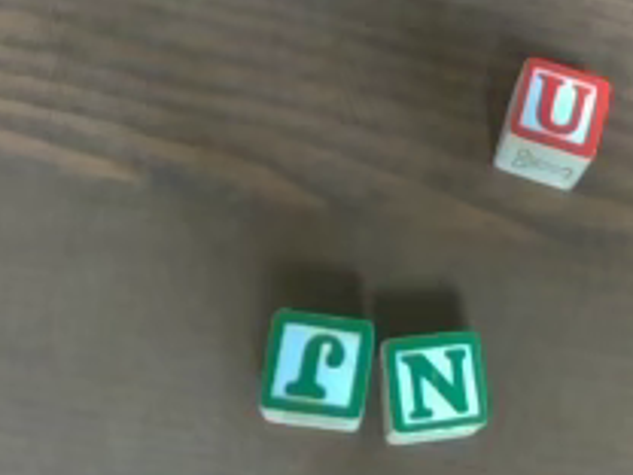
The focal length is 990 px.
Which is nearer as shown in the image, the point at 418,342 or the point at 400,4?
the point at 418,342

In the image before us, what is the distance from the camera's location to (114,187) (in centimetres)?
34.8

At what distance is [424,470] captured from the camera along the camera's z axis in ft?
1.04

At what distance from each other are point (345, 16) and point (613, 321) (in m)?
0.14

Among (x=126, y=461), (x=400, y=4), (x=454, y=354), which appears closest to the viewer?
(x=454, y=354)

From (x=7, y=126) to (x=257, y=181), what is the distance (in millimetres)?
81

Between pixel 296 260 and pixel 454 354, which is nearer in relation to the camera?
pixel 454 354

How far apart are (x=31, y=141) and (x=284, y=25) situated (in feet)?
0.30

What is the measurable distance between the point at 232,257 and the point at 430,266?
0.07 meters

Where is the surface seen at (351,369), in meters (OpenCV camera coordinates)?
(0.011, 0.039, 0.298)

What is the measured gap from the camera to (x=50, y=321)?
13.19 inches

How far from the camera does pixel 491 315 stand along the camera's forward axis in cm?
33.3

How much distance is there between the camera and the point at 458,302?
334 millimetres

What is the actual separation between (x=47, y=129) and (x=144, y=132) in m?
0.03

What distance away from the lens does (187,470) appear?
1.050 ft

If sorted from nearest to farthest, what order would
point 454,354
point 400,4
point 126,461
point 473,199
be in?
point 454,354 < point 126,461 < point 473,199 < point 400,4

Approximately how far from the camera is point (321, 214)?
0.34 metres

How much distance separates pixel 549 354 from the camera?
1.077ft

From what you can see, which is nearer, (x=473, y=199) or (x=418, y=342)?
(x=418, y=342)

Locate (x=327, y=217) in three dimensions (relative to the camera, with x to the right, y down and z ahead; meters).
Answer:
(0.005, -0.007, 0.344)

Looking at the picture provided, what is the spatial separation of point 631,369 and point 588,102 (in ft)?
0.30

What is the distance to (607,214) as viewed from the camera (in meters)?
0.34

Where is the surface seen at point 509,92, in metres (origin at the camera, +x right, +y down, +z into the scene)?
(0.071, -0.053, 0.357)
